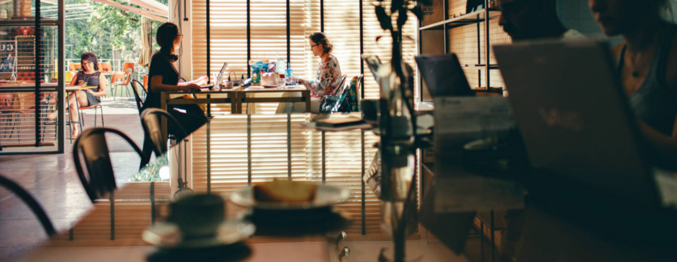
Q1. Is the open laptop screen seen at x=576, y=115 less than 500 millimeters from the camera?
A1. no

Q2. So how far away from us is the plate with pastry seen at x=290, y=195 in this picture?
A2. approximately 111.5 centimeters

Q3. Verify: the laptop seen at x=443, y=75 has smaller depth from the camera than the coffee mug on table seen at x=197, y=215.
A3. no

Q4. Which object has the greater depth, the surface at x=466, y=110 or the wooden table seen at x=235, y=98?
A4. the wooden table seen at x=235, y=98

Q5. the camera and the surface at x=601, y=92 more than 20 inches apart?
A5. yes

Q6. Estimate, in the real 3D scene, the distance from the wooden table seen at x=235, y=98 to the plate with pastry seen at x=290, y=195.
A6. approximately 382.2 centimeters

